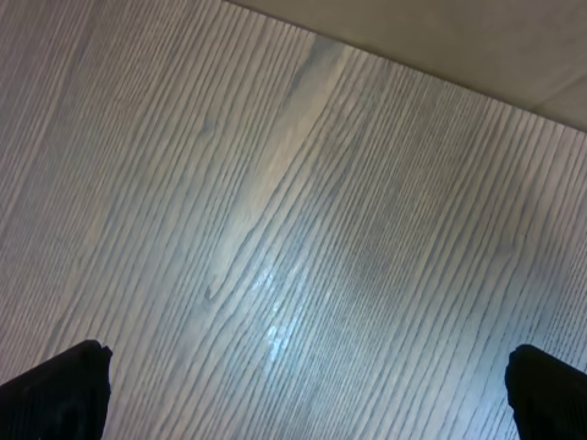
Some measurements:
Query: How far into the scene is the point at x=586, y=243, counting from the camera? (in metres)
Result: Maybe 0.321 metres.
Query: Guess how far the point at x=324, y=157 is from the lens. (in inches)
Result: Approximately 13.9 inches.
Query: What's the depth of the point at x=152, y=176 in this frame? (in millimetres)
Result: 373 millimetres or so.
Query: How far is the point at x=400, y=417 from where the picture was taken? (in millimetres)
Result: 334 millimetres from the camera.
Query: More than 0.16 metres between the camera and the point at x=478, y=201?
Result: yep
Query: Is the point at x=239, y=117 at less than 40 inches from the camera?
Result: yep
